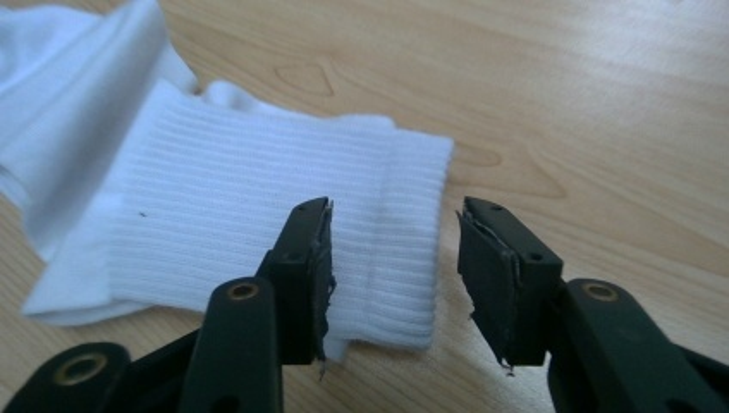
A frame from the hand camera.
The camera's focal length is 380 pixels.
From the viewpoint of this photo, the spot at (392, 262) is 123 mm away.
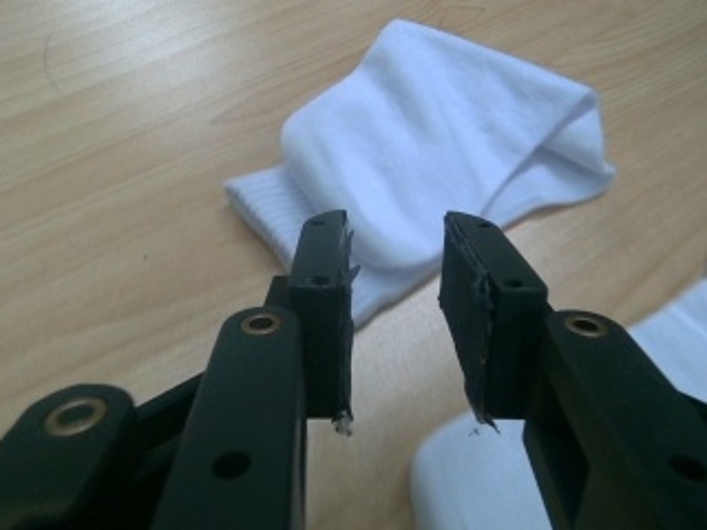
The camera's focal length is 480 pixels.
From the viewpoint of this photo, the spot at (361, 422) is 150 mm away.
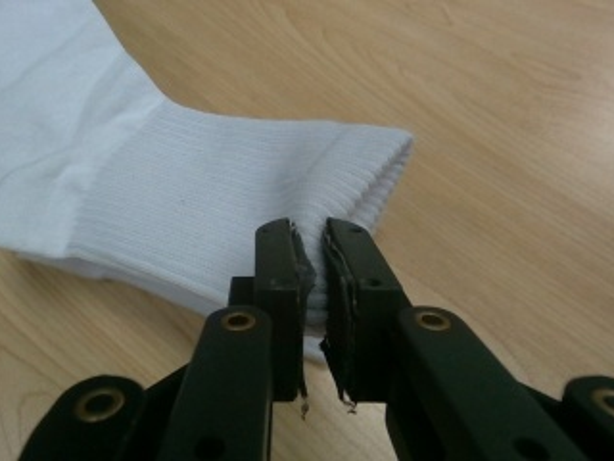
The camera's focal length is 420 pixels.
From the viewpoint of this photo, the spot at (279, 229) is 94 mm away.
